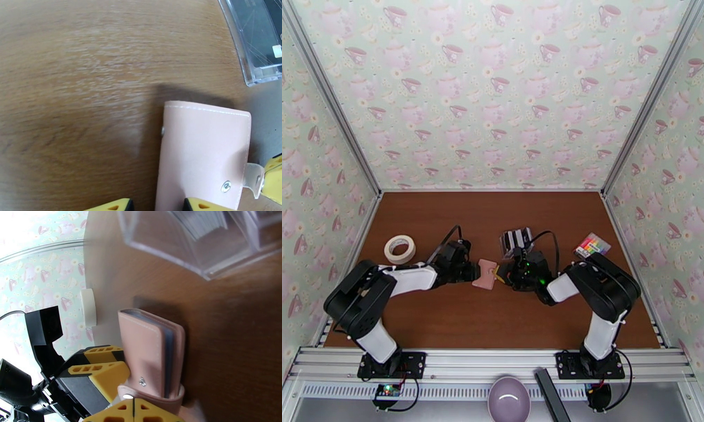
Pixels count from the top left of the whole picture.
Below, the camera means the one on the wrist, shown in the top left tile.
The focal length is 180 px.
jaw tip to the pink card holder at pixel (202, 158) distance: 0.03 meters
